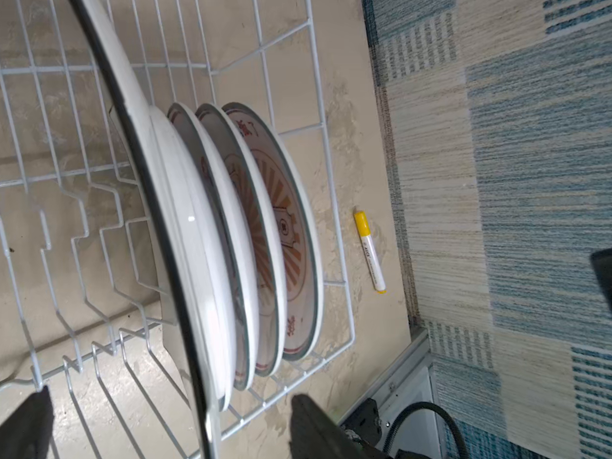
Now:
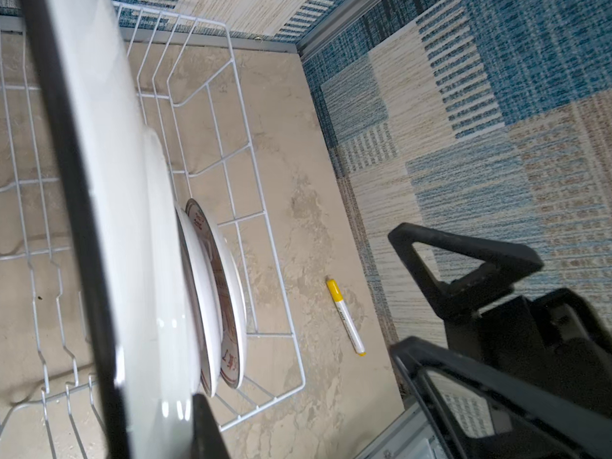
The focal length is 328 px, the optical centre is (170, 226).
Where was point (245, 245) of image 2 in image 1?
hidden
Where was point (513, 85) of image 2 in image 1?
out of view
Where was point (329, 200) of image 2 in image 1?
[364, 115]
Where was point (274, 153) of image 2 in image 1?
[310, 49]
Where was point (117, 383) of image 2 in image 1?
moved
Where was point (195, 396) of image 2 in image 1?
moved
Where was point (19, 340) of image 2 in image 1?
out of view
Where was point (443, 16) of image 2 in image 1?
out of view
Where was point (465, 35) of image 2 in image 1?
out of view
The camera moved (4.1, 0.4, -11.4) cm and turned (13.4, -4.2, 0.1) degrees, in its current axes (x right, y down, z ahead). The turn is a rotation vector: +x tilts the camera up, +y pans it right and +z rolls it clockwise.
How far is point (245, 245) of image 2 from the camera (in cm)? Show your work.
Same point in image 1: hidden, so can't triangulate
Depth ≈ 53.4 cm
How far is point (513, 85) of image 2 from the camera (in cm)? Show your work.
Same point in image 1: out of view, so can't triangulate
Depth ≈ 47.3 cm
